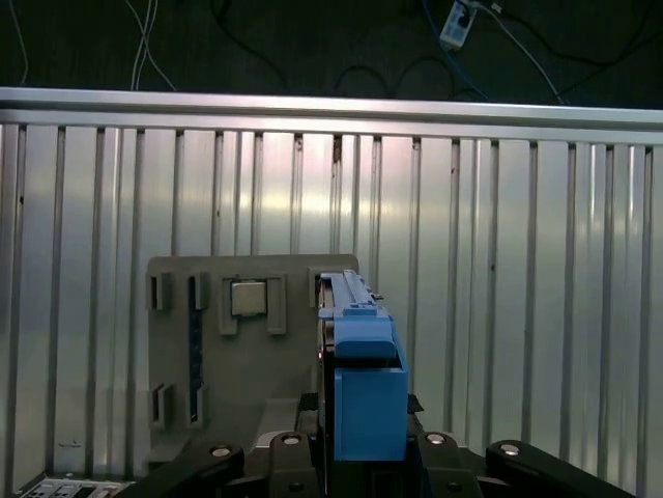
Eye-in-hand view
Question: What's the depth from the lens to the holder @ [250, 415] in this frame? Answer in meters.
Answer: The camera is 0.403 meters from the holder @ [250, 415].

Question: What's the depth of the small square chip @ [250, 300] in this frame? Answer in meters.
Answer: The camera is 0.395 meters from the small square chip @ [250, 300].

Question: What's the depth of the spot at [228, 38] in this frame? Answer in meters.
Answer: The camera is 1.246 meters from the spot at [228, 38].

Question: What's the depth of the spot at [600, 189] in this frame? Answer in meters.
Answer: The camera is 0.417 meters from the spot at [600, 189].

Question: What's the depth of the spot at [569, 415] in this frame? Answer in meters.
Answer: The camera is 0.414 meters from the spot at [569, 415].

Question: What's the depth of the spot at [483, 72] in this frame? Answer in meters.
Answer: The camera is 1.259 meters from the spot at [483, 72].

